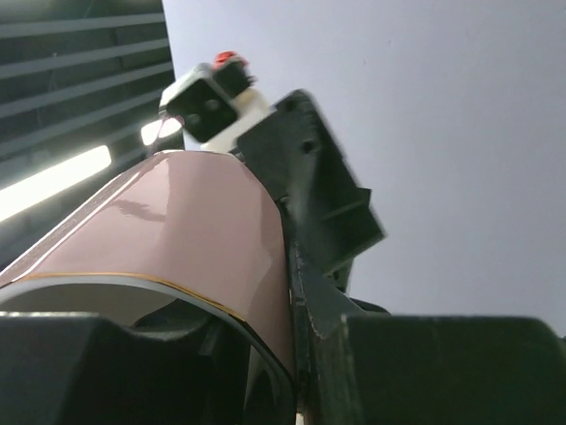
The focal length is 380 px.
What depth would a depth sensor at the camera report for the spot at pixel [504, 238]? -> 69.9 cm
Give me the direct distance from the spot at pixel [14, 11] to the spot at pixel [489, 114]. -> 257.6 cm
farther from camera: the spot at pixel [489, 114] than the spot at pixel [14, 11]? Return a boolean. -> false
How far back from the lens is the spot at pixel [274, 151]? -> 23.1 cm
